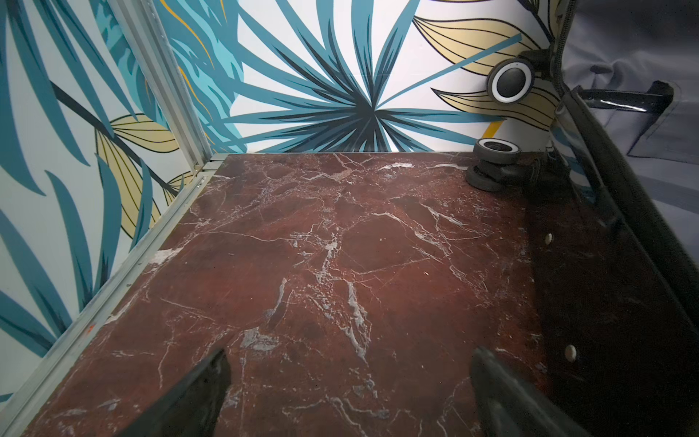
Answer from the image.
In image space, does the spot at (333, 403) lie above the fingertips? No
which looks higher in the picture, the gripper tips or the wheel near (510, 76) The wheel near (510, 76)
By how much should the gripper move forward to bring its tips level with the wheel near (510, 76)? 31.7 cm
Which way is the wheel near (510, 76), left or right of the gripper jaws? Right
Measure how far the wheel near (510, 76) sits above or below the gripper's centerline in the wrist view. 9.8 cm up
